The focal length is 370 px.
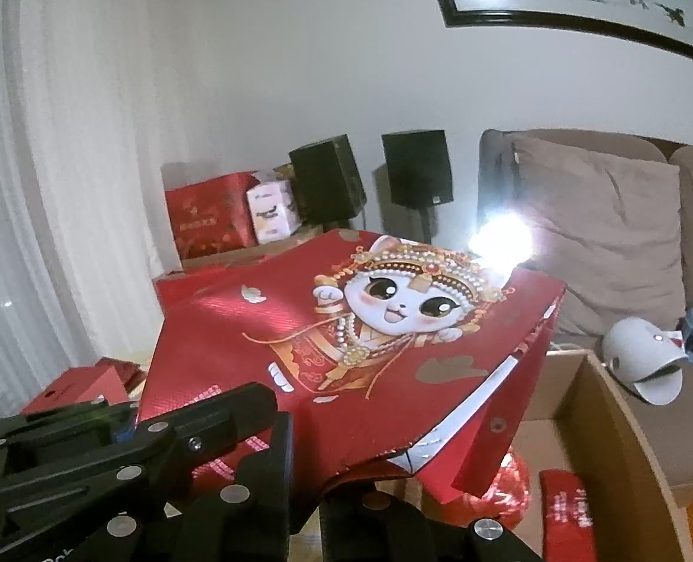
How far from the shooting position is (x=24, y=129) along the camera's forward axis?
0.483 meters

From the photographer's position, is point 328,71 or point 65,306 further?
point 328,71

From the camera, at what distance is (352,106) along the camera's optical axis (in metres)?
1.152

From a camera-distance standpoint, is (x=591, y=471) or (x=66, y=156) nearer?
(x=591, y=471)

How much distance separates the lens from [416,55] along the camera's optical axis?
40.70 inches

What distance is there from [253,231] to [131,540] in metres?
0.983

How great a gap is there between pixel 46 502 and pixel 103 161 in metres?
0.906

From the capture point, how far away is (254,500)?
70 millimetres

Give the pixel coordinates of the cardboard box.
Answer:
(627, 470)

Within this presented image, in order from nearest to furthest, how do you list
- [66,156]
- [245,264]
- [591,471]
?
[591,471] → [66,156] → [245,264]

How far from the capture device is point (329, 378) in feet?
0.484

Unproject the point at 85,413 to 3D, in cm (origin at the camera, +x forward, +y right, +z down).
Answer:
(11.2, -10.4, 5.1)

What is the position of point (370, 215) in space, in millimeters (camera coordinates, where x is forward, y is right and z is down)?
(1280, 88, -232)

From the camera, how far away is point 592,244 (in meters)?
0.769

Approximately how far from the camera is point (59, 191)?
1.908ft

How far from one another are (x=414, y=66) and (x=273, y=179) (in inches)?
24.04

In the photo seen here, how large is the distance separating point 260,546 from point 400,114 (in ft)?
4.091

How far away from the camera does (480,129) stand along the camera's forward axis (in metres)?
1.074
